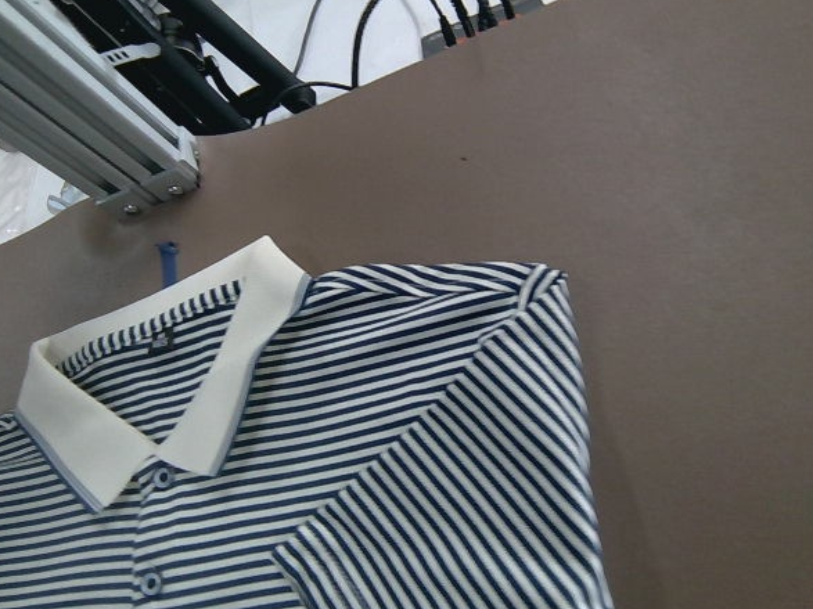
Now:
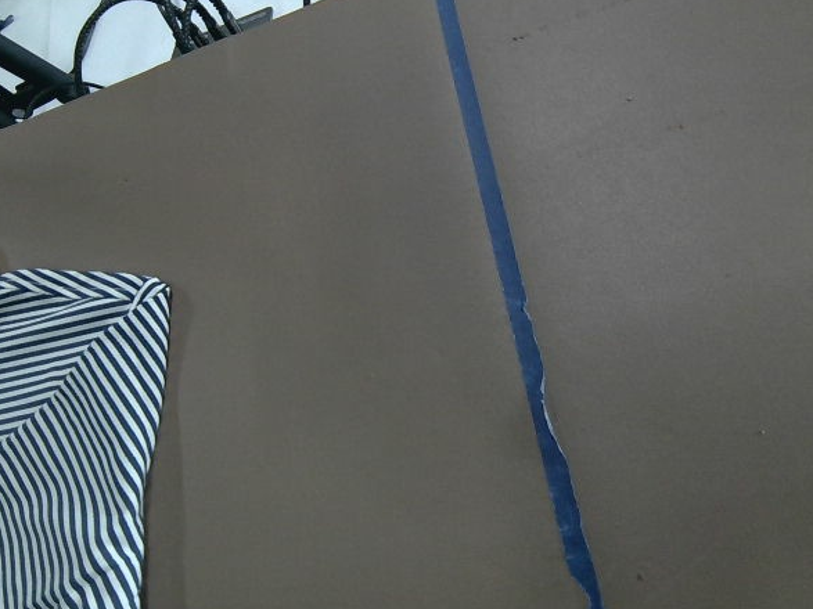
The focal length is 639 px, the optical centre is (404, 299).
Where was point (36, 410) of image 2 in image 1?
[403, 431]
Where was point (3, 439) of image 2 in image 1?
[361, 469]
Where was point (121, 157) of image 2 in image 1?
[450, 133]
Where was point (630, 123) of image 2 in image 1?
out of view
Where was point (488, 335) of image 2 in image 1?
out of view
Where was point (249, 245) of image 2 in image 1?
[668, 216]
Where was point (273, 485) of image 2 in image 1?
[803, 515]
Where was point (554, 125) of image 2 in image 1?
out of view
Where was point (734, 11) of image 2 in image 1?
out of view
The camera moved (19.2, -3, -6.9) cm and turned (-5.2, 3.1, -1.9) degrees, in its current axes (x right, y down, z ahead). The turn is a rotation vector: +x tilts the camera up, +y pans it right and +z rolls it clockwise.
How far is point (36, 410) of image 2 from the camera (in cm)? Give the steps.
Same point in image 1: (403, 431)
Lens distortion: small
Corrected for the turn = (403, 431) rotated by (5.2, -3.1, 1.9) degrees = (365, 371)
Shift in x = 365 - 36 = 329 px
Pixels from centre = 365 - 404 = -39 px
Depth = (focal length * move right - pixels from centre * move ahead) / shift = (639 * 19.2 - (-39) * (-6.9)) / 329 = (12268.8 - 269.1) / 329 = 11999.7 / 329 = 36.5 cm
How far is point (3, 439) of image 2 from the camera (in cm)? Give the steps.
Same point in image 1: (361, 469)
Lens distortion: small
Corrected for the turn = (361, 469) rotated by (5.2, -3.1, 1.9) degrees = (323, 407)
Shift in x = 323 - 3 = 320 px
Pixels from centre = 323 - 404 = -81 px
Depth = (focal length * move right - pixels from centre * move ahead) / shift = (639 * 19.2 - (-81) * (-6.9)) / 320 = (12268.8 - 558.9) / 320 = 11709.9 / 320 = 36.6 cm
